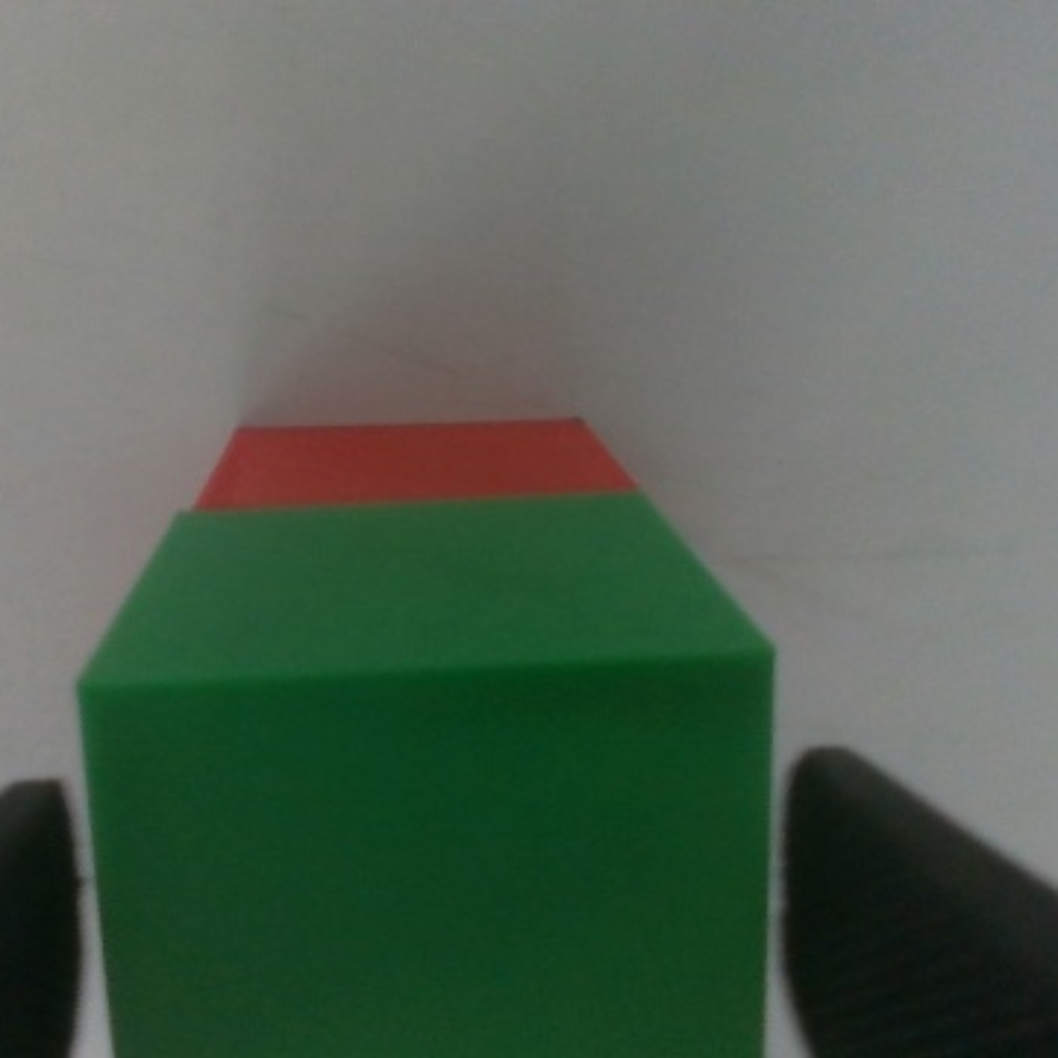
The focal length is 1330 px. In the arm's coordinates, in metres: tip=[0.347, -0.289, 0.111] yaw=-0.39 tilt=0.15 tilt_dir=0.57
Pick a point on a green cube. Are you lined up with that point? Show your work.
Green cube: pixel (433, 768)
Spot straight below the gripper: (446, 876)
Gap right in the picture ≈ -0.002 m
Gap up in the picture ≈ 0.018 m
Picture right, in the arm's axes = (cos(yaw), sin(yaw)) = (cos(-0.39), sin(-0.39)) = (0.925, -0.380)
Picture up, in the arm's axes = (-sin(yaw), cos(yaw)) = (0.380, 0.925)
Move = gap right * picture right + gap up * picture up = -0.002 * (0.925, -0.380) + 0.018 * (0.380, 0.925) = (0.005, 0.017) m
Target = tip + move = (0.347, -0.289) + (0.005, 0.017) = (0.352, -0.272) m
Distance to move = sqrt(0.005^2 + 0.017^2) = 0.018 m
Lined up (within 0.02 m)? 0.018 < 0.02, so yes
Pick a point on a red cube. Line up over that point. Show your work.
Red cube: pixel (409, 465)
Spot straight below the gripper: (446, 876)
Gap right in the picture ≈ 0.003 m
Gap up in the picture ≈ 0.026 m
Picture right, in the arm's axes = (cos(yaw), sin(yaw)) = (cos(-0.39), sin(-0.39)) = (0.925, -0.380)
Picture up, in the arm's axes = (-sin(yaw), cos(yaw)) = (0.380, 0.925)
Move = gap right * picture right + gap up * picture up = 0.003 * (0.925, -0.380) + 0.026 * (0.380, 0.925) = (0.013, 0.023) m
Target = tip + move = (0.347, -0.289) + (0.013, 0.023) = (0.360, -0.266) m
Distance to move = sqrt(0.013^2 + 0.023^2) = 0.026 m
Lined up before moving (within 0.02 m)? 0.026 >= 0.02, so no
